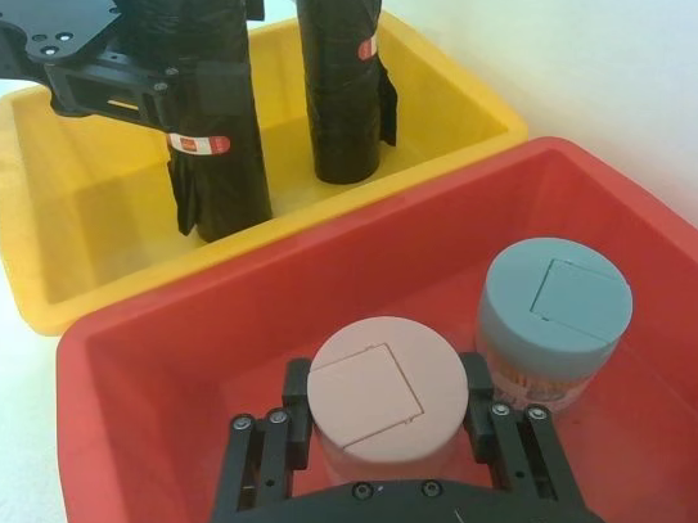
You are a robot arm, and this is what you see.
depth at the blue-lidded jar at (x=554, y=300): 16 centimeters
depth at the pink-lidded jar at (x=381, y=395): 15 centimeters
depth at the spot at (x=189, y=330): 20 centimeters
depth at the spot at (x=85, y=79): 19 centimeters
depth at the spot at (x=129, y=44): 20 centimeters
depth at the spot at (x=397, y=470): 14 centimeters
